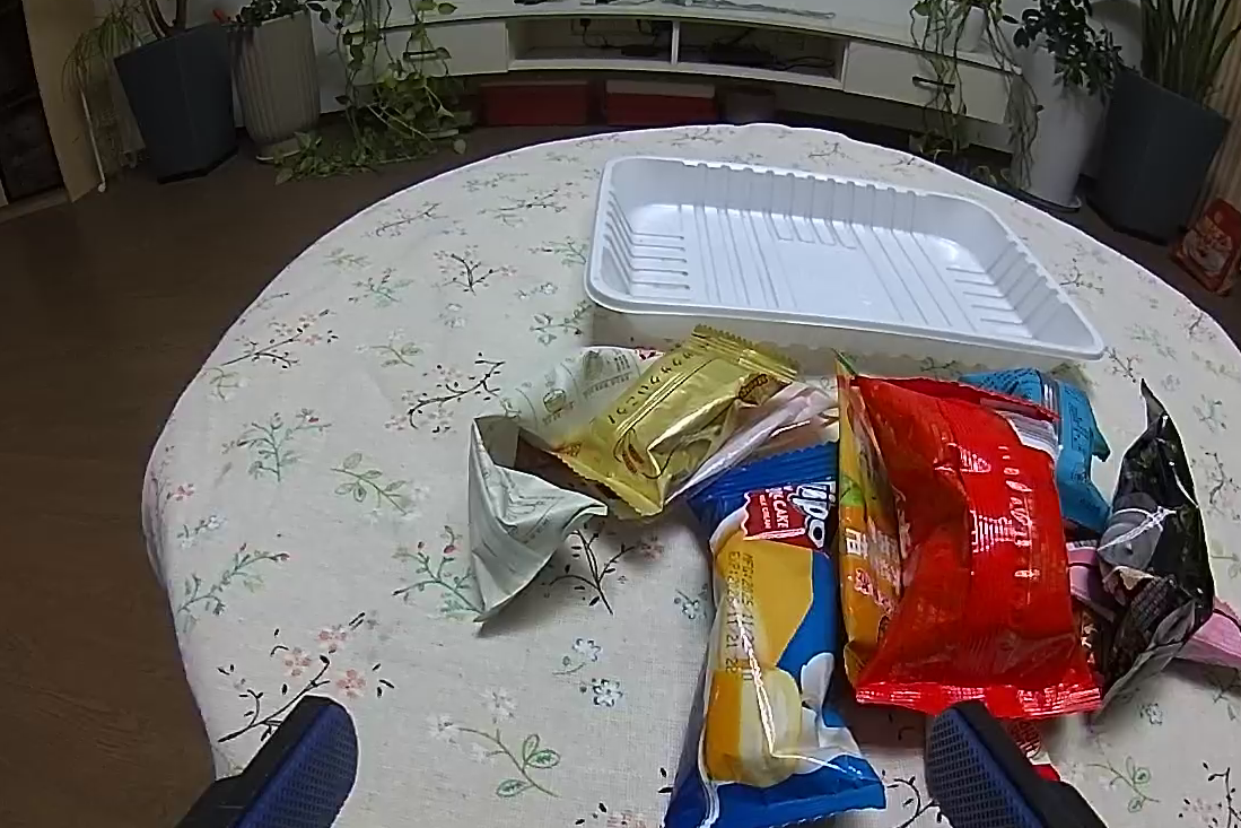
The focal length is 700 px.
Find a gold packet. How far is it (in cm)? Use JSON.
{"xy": [683, 403], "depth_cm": 25.6}
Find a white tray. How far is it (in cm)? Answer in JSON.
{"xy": [777, 255], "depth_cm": 42.5}
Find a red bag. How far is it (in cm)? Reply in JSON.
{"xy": [985, 622], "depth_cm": 17.7}
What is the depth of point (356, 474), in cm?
28.3
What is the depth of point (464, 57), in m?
1.810
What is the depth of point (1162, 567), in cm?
19.7
